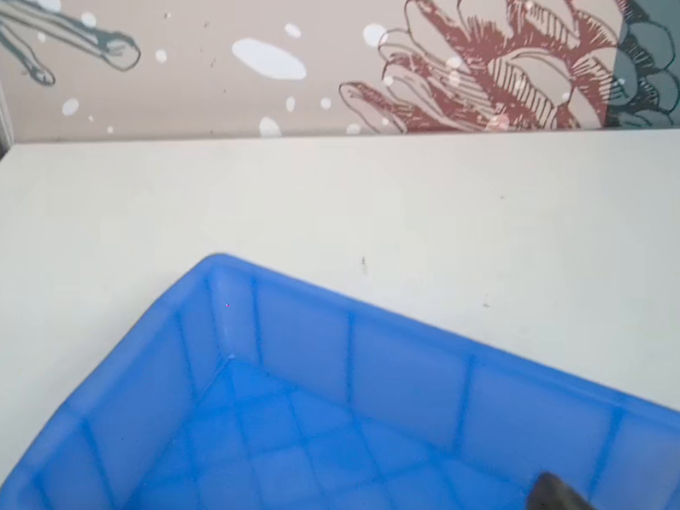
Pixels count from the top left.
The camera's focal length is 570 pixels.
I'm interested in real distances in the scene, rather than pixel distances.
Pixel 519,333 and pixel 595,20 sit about 28.1 centimeters from each other.
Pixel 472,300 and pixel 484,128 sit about 22.7 centimeters from each other.
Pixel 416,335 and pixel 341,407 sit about 6.0 centimeters from each other.
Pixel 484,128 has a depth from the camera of 51.9 centimeters.
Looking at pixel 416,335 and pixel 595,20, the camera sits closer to pixel 416,335.
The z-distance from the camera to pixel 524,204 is 40.4 centimeters.
